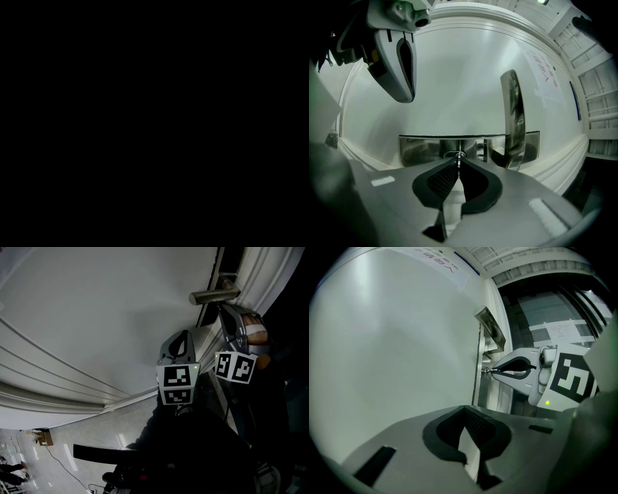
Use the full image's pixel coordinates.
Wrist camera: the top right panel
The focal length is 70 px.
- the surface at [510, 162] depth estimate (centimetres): 6.9
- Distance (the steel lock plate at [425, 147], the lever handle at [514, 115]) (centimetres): 14.7
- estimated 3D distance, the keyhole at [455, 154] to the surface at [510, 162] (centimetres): 8.5
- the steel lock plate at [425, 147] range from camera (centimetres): 12.2
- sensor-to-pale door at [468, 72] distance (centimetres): 14.9
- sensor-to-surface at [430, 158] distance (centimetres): 11.9
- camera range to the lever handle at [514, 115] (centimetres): 7.3
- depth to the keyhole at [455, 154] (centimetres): 11.9
